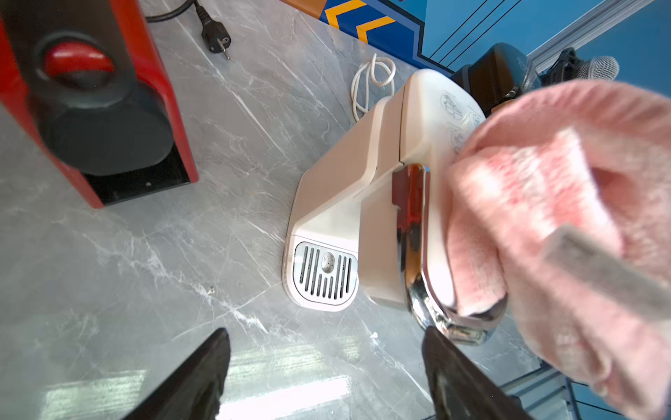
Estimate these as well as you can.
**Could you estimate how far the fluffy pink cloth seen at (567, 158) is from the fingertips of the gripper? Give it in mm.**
114 millimetres

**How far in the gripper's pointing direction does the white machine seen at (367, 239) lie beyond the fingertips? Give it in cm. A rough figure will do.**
10 centimetres

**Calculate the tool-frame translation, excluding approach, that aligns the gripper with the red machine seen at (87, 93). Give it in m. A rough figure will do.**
0.11 metres left, then 0.08 metres up

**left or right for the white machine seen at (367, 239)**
Right

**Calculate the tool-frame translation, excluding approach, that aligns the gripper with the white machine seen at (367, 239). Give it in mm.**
33 millimetres right, then 25 millimetres down

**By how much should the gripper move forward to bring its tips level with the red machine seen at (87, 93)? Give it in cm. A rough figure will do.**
6 centimetres

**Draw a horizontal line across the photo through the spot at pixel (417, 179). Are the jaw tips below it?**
Yes

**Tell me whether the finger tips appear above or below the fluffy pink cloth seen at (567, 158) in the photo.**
Below

